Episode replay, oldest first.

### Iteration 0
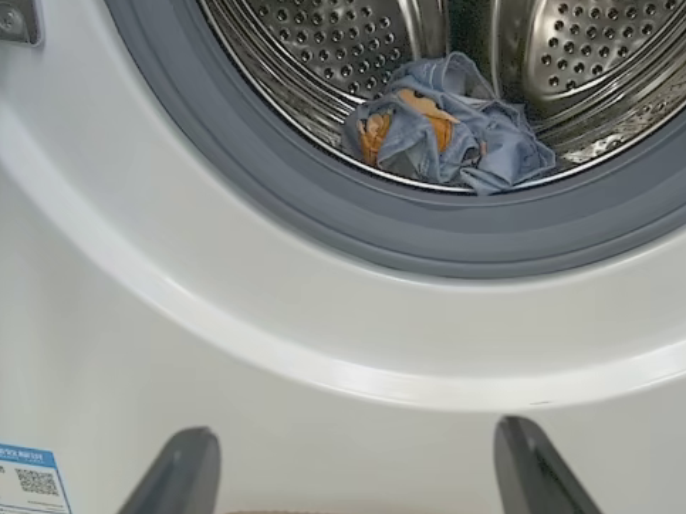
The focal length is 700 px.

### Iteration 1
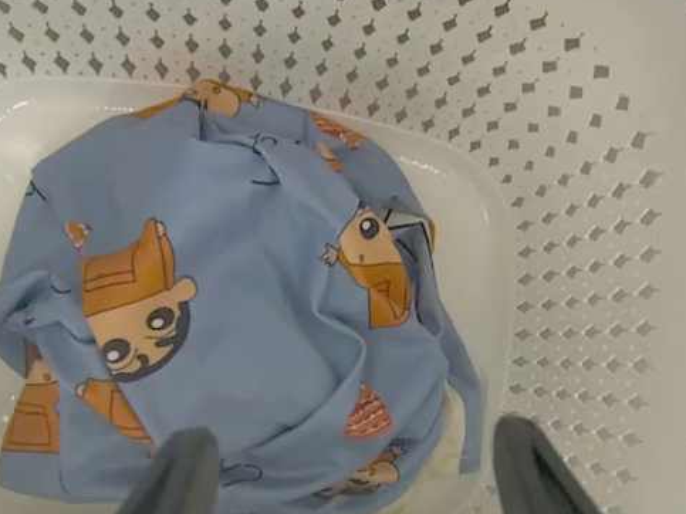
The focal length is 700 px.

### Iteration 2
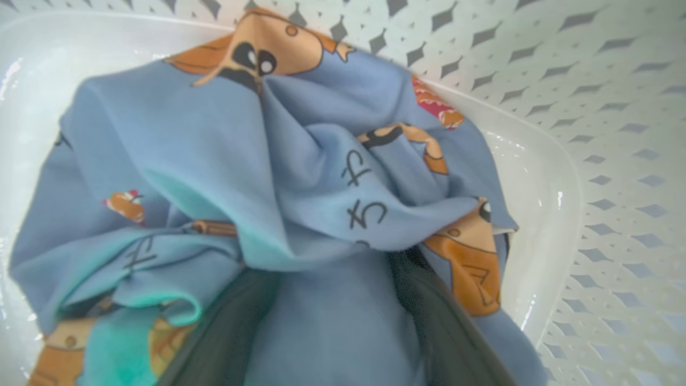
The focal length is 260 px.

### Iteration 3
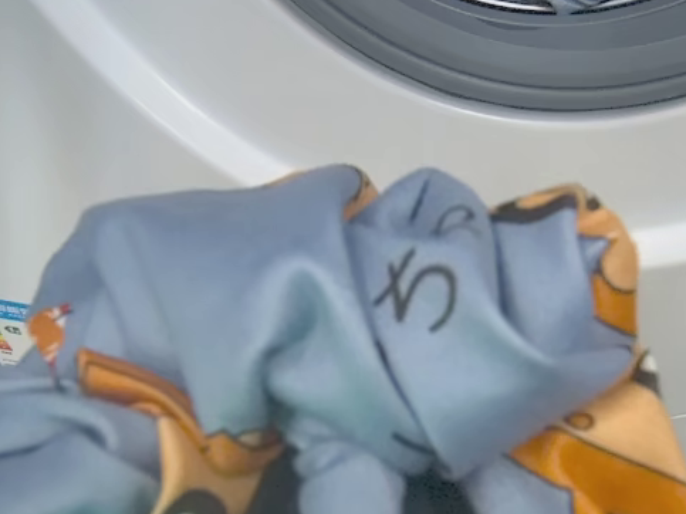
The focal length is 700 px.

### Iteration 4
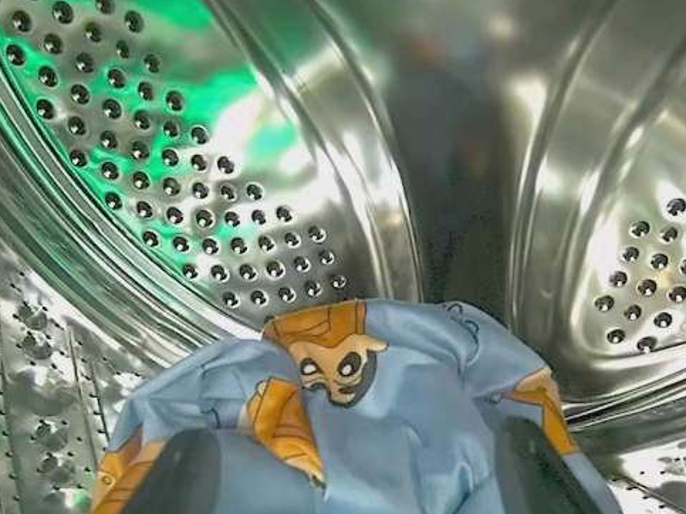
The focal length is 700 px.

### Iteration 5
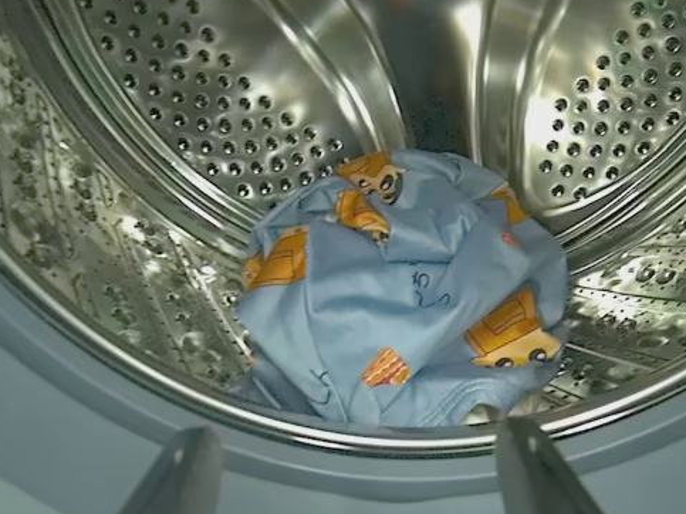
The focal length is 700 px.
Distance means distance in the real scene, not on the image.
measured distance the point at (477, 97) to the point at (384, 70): 3 inches.
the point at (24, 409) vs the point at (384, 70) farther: The point at (384, 70).
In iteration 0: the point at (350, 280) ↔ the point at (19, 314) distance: 8 inches.
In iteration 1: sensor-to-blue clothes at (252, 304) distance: 9 inches.
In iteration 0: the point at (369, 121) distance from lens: 18 inches.
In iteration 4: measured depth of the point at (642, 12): 11 inches.
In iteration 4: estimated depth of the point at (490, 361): 8 inches.
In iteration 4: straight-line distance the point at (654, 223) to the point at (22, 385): 12 inches.
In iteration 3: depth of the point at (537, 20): 12 inches.
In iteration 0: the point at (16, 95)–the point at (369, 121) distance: 8 inches.
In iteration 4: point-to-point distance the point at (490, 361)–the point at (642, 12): 7 inches.
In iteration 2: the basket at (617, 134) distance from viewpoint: 3 inches.
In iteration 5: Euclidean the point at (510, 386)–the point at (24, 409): 7 inches.
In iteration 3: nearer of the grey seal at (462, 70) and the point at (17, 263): The grey seal at (462, 70).
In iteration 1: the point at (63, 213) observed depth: 10 inches.
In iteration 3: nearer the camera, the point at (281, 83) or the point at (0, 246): The point at (281, 83).
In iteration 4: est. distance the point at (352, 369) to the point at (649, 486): 9 inches.
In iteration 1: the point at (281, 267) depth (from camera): 9 inches.
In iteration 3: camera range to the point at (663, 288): 14 inches.
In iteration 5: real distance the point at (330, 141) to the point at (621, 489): 13 inches.
